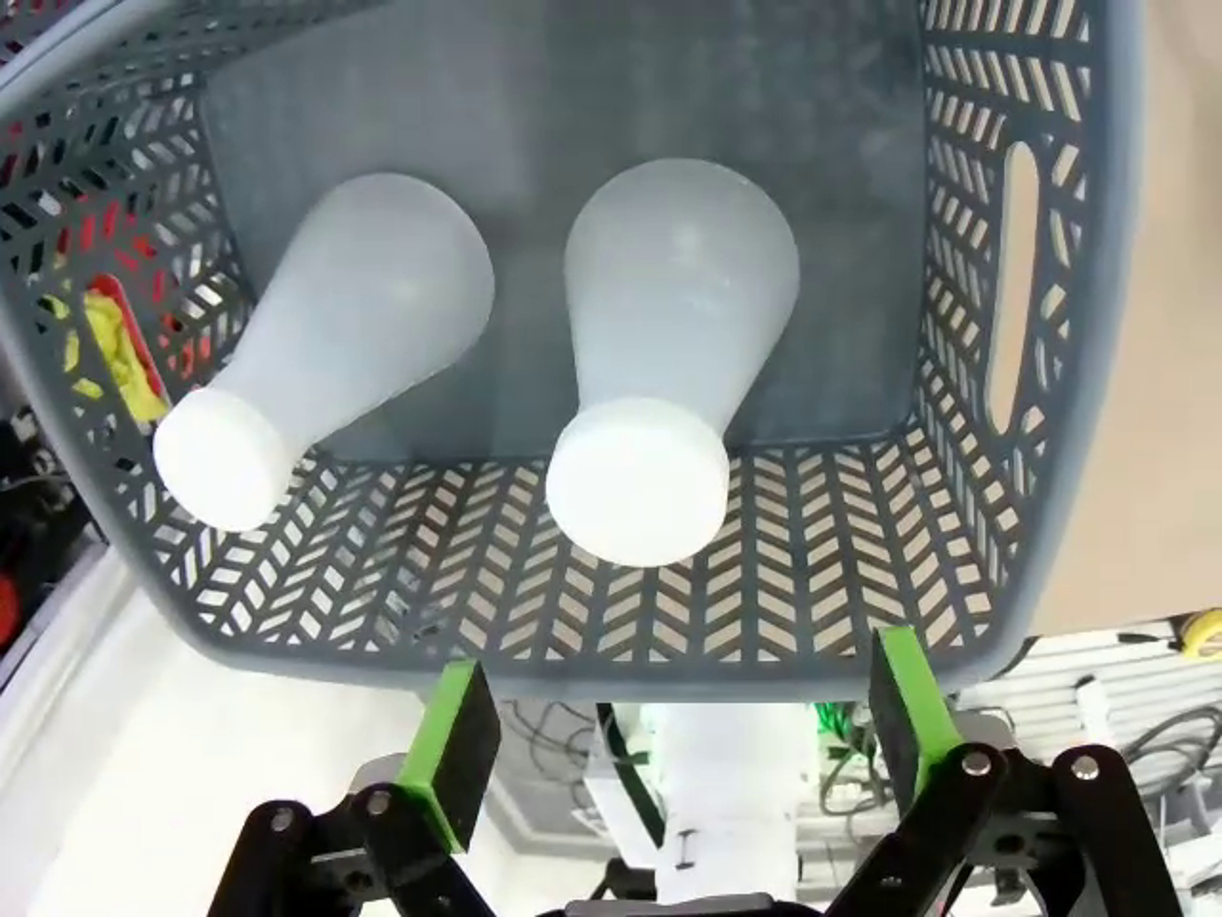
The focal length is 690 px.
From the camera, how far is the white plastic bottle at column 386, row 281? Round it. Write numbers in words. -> twenty centimetres
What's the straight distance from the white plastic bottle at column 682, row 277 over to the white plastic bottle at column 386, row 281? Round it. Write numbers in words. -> nine centimetres
